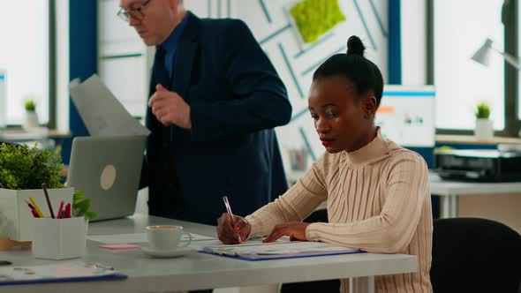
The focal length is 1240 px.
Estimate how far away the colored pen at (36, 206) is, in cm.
297.5
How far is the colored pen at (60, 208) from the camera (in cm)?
291.5
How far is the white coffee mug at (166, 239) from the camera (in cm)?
284.7
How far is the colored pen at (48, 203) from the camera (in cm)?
291.5
